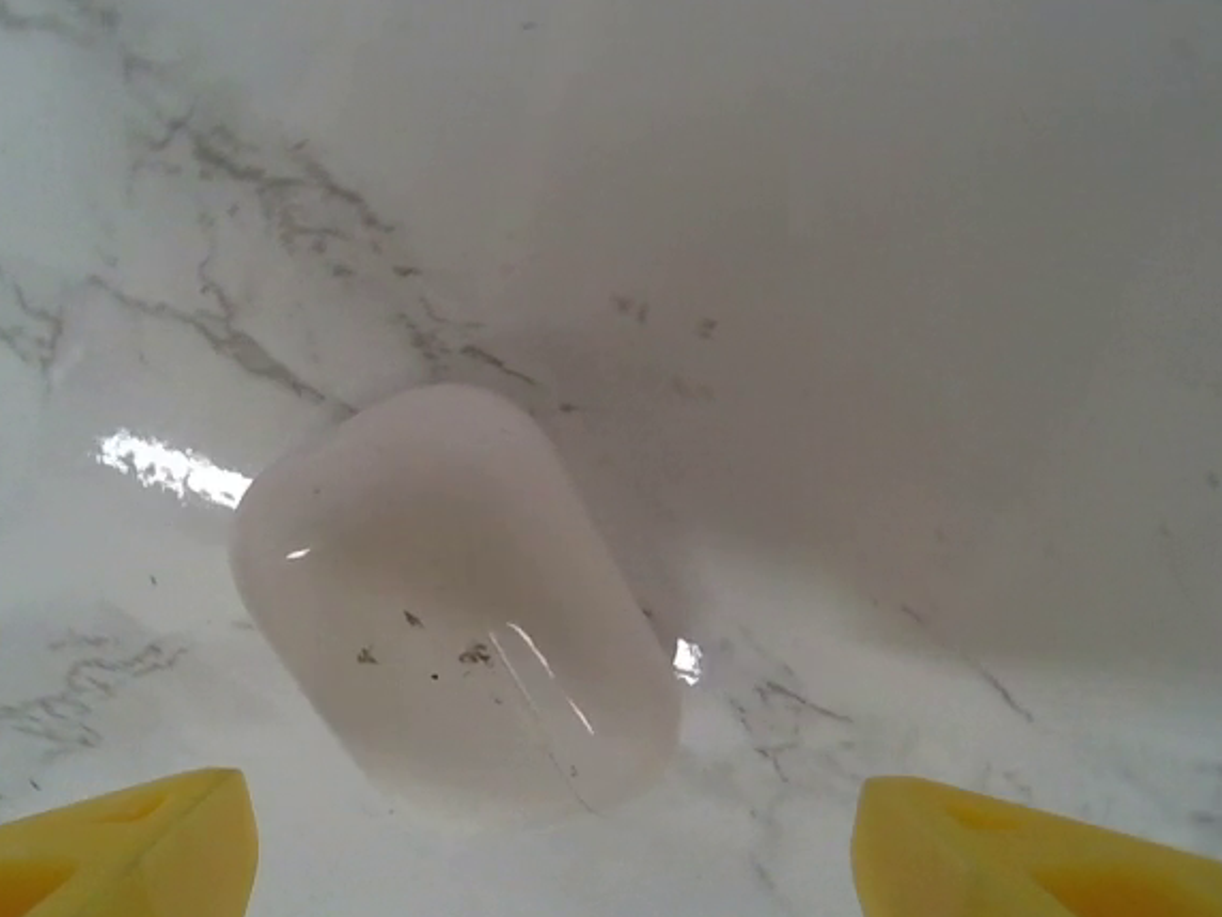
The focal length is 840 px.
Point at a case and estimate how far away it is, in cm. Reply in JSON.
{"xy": [453, 603], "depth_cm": 9.8}
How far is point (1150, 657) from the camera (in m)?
0.108
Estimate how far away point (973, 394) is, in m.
0.100
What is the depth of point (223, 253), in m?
0.106
